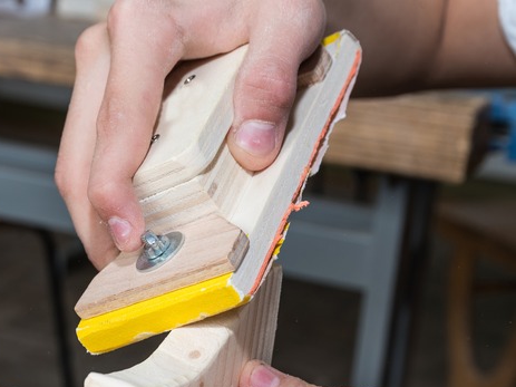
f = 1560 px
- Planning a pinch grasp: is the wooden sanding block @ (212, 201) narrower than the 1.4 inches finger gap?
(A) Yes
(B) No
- B
